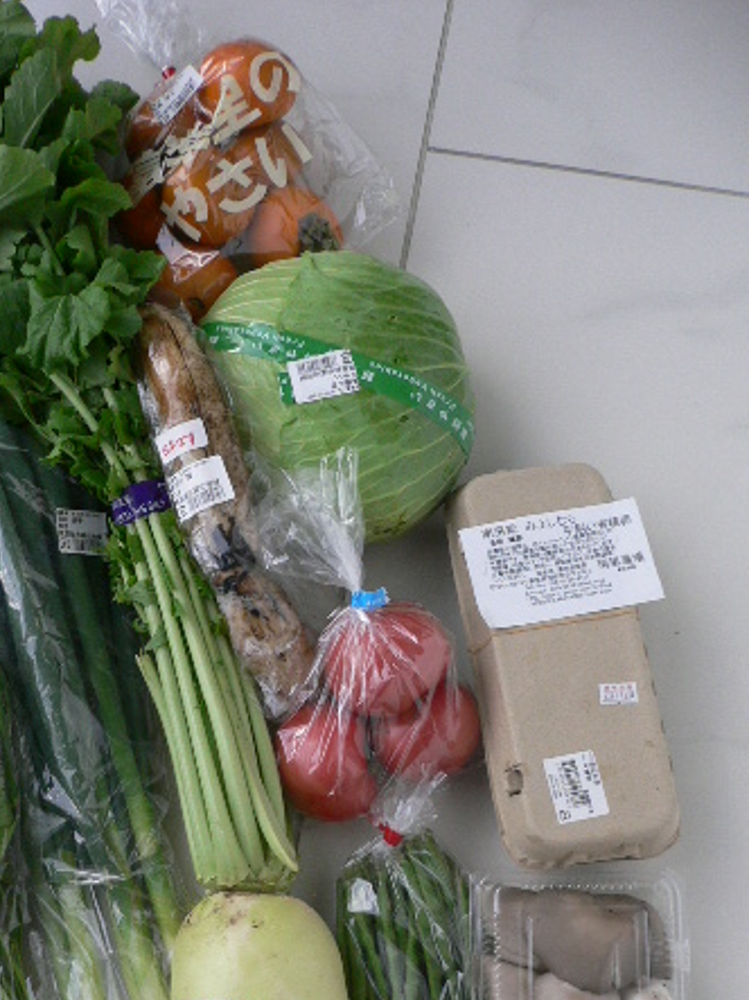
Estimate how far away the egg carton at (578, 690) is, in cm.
89.6
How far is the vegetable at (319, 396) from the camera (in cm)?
90.0
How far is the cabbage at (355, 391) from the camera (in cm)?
90.0
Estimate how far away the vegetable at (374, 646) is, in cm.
89.9
